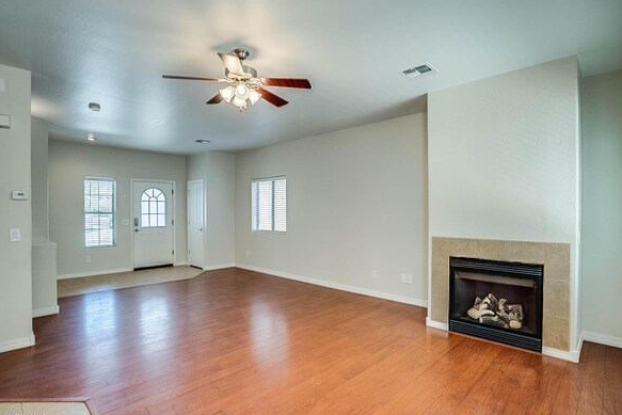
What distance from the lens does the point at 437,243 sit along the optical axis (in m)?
3.72

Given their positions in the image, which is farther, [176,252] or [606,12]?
[176,252]

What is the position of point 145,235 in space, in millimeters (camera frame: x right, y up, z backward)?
(-3804, -642, -7451)

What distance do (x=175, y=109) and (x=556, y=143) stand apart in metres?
4.37

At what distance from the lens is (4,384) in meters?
2.50

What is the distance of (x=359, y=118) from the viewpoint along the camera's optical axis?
15.9 ft

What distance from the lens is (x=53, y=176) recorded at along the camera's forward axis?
629cm

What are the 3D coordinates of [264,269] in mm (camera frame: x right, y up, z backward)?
(-1025, -1355, -7046)

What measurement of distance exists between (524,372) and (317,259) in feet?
12.1

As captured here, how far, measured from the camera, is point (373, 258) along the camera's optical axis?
508 cm

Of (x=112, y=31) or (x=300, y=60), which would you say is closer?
(x=112, y=31)

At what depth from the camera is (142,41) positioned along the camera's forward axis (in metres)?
2.65

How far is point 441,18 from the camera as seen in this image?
2343 mm

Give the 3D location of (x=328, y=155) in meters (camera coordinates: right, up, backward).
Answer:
(0.30, 0.93, -5.76)

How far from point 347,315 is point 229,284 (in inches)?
105

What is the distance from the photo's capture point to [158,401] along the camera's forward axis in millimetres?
2277

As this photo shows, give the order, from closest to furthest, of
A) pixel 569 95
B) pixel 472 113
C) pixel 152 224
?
pixel 569 95, pixel 472 113, pixel 152 224

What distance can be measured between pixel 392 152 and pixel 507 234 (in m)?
2.10

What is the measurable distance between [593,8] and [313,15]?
6.30 feet

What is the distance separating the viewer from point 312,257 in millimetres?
6020

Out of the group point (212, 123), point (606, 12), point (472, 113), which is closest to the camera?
point (606, 12)

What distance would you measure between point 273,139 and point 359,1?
4.20 meters
